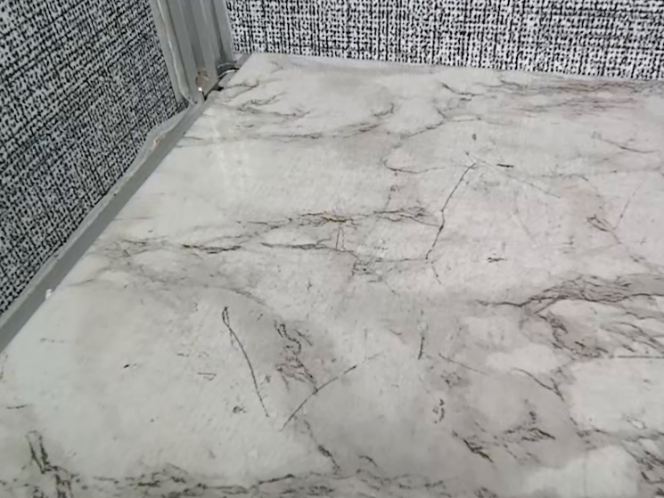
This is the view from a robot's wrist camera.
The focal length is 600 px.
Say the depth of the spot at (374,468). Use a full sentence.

The range from the camera to the spot at (374,468) is 8.3 in.

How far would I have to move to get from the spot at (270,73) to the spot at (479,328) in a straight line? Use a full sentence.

The straight-line distance between the spot at (270,73) and the spot at (479,328) is 10.3 in.

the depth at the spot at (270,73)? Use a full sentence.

The spot at (270,73) sits 17.2 in from the camera.

